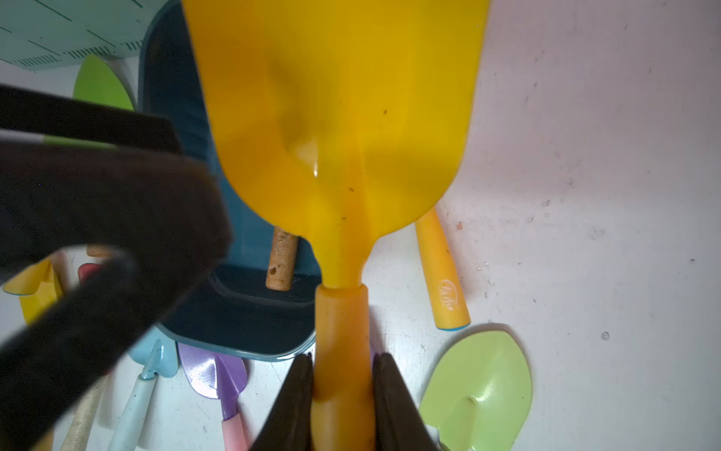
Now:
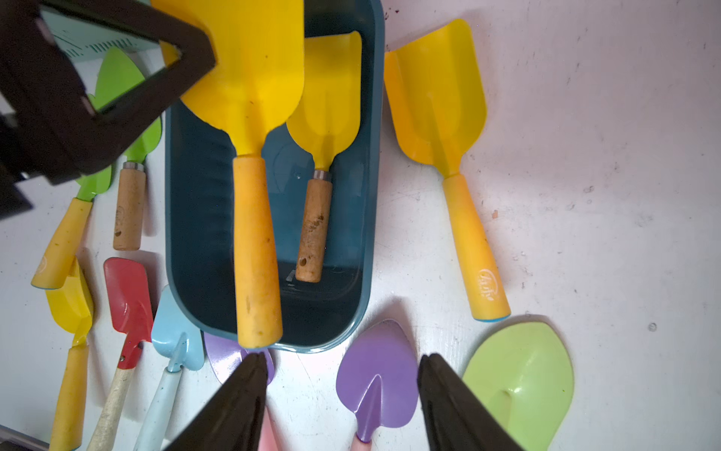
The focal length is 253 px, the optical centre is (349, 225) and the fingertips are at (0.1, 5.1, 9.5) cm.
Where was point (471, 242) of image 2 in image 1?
[434, 253]
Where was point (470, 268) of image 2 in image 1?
[432, 278]
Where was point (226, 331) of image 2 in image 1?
[194, 340]
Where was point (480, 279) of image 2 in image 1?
[441, 289]
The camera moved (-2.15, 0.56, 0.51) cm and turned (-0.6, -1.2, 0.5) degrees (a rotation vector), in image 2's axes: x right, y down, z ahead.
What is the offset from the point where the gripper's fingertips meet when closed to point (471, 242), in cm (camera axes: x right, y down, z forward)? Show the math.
Match in image 1: (434, 253)
Lens distortion: small
With the camera's turn undone = (434, 253) rotated by (0.6, 1.2, -0.5) degrees = (440, 250)
Parallax in x = 440 - 471 = -31 px
Pixels from centre = 440 - 349 = 91 px
Depth = (focal length * move right - pixels from centre * move ahead) / parallax = (253 * (-2.15) - 91 * 0.51) / (-31) = (-543.95 - 46.41) / (-31) = -590.36 / (-31) = 19.0 cm
Right of the camera ~ 9.3 cm
Down from the camera ~ 1.2 cm
Offset = (right, down, depth) - fingertips = (9.3, 1.2, 19.0) - (0.1, 5.1, 9.5) = (9.2, -3.9, 9.5) cm
Would the fingertips close on that exact spot? no
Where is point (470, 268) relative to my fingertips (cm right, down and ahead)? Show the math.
Match in image 1: (432, 278)
Lens distortion: small
With the camera's turn undone = (432, 278) rotated by (0.6, 1.2, -0.5) degrees = (438, 275)
Parallax in x = 438 - 470 = -32 px
Pixels from centre = 438 - 349 = 89 px
Depth = (focal length * move right - pixels from centre * move ahead) / parallax = (253 * (-2.15) - 89 * 0.51) / (-32) = (-543.95 - 45.39) / (-32) = -589.34 / (-32) = 18.4 cm
Right of the camera ~ 8.9 cm
Down from the camera ~ 3.0 cm
Offset = (right, down, depth) - fingertips = (8.9, 3.0, 18.4) - (0.1, 5.1, 9.5) = (8.8, -2.1, 8.9) cm
Would the fingertips close on that exact spot? no
